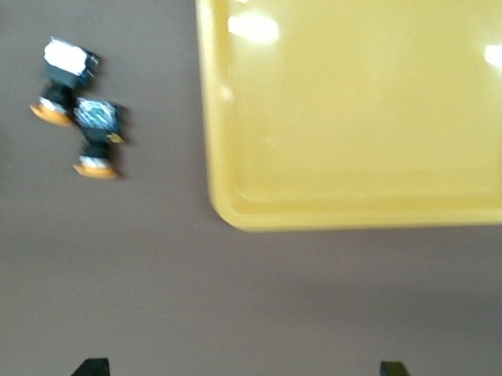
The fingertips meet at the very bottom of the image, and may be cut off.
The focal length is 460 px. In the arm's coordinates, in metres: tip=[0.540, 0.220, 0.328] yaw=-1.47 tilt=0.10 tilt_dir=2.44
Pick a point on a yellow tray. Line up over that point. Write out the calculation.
Yellow tray: pixel (380, 76)
Where the gripper would land: (287, 206)
Offset right in the picture ≈ 0.093 m
Offset up in the picture ≈ 0.131 m
Picture right, in the arm's axes = (cos(yaw), sin(yaw)) = (cos(-1.47), sin(-1.47)) = (0.101, -0.995)
Picture up, in the arm's axes = (-sin(yaw), cos(yaw)) = (0.995, 0.101)
Move = offset right × picture right + offset up × picture up = 0.093 × (0.101, -0.995) + 0.131 × (0.995, 0.101) = (0.140, -0.079) m
Target = tip + move = (0.540, 0.220) + (0.140, -0.079) = (0.680, 0.141) m
Length of the move = √(0.140² + (-0.079)²) = 0.161 m
Lined up to begin with (within 0.02 m)? 0.161 ≥ 0.02, so no
